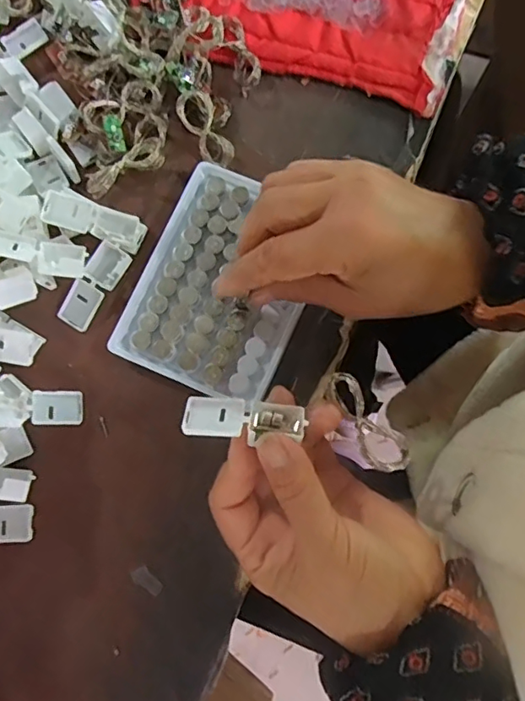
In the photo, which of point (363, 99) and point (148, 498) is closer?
point (148, 498)

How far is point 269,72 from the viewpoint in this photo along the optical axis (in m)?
0.354

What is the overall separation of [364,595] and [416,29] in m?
0.342

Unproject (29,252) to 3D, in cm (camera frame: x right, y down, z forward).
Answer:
(-13.3, -5.6, 30.7)

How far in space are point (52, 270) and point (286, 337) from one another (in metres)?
0.140

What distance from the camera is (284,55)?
0.352 metres

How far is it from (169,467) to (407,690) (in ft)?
0.535

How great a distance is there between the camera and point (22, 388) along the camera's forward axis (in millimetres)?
312

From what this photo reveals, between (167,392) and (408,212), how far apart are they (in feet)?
0.553

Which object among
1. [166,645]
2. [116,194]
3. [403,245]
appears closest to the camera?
[403,245]

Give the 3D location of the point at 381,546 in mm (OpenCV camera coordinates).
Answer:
(53, 88, 242)

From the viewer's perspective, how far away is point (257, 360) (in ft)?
1.026

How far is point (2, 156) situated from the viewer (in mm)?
327

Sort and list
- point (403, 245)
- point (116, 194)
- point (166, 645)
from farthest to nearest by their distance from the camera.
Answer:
point (116, 194)
point (166, 645)
point (403, 245)

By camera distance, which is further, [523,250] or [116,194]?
[116,194]

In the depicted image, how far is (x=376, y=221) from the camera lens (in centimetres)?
23.5

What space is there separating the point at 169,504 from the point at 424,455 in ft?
0.773

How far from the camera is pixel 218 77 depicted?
14.13 inches

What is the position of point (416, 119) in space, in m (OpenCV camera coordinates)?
(0.099, -0.148, 0.346)

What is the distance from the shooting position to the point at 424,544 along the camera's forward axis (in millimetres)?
257

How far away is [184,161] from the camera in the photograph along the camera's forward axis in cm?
34.8

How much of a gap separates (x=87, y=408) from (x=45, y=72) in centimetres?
23.0
